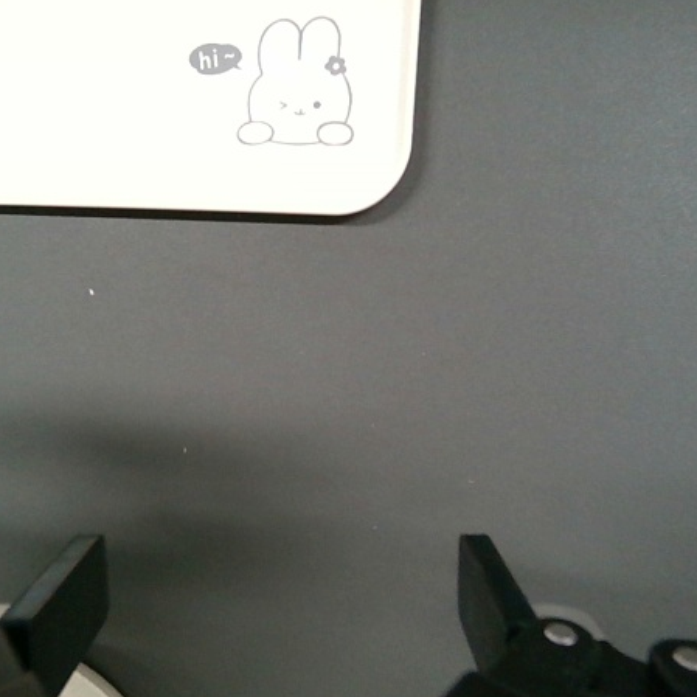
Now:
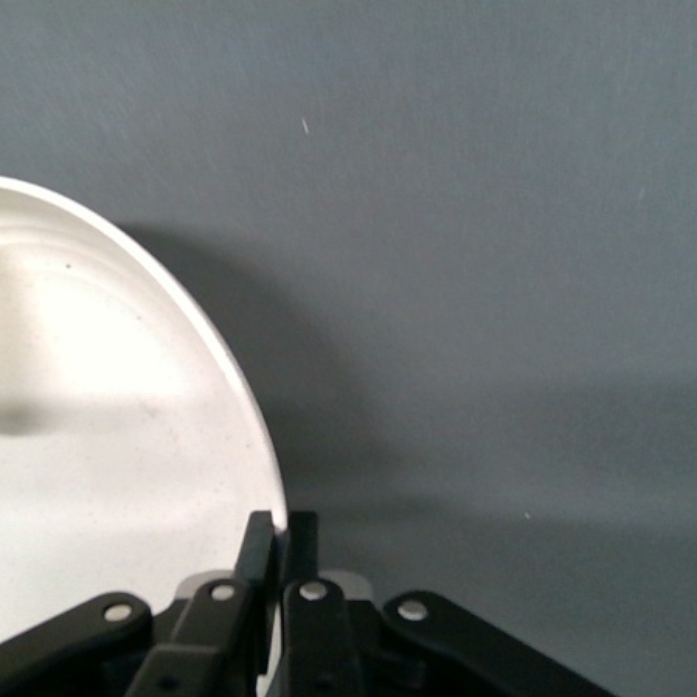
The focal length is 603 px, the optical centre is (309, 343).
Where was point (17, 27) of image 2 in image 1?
[27, 358]
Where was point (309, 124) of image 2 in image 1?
[187, 448]
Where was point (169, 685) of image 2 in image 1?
on the gripper
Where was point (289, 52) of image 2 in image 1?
[180, 405]
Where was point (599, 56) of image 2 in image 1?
[356, 443]
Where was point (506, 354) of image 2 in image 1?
[290, 607]
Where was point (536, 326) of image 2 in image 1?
[309, 593]
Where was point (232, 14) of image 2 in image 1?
[149, 377]
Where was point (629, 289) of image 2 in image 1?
[366, 581]
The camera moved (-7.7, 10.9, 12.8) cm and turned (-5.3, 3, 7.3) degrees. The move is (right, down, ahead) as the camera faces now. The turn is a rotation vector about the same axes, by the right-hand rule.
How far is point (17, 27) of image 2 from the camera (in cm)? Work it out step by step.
Match in image 1: (27, 358)
Lens distortion: small
With the camera's turn undone = (27, 358) rotated by (5.3, -3, -7.3) degrees = (-11, 341)
Parallax in y = 341 - 27 = 314 px
Pixels from centre = 341 - 343 = -2 px
Depth = (focal length * move down - pixels from centre * move ahead) / parallax = (603 * 10.9 - (-2) * 12.8) / 314 = (6572.7 - (-25.6)) / 314 = 6598.3 / 314 = 21.0 cm
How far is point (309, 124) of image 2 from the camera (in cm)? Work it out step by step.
Match in image 1: (187, 448)
Lens distortion: small
With the camera's turn undone = (187, 448) rotated by (5.3, -3, -7.3) degrees = (166, 409)
Parallax in y = 409 - 124 = 285 px
Pixels from centre = 409 - 343 = 66 px
Depth = (focal length * move down - pixels from centre * move ahead) / parallax = (603 * 10.9 - 66 * 12.8) / 285 = (6572.7 - 844.8) / 285 = 5727.9 / 285 = 20.1 cm
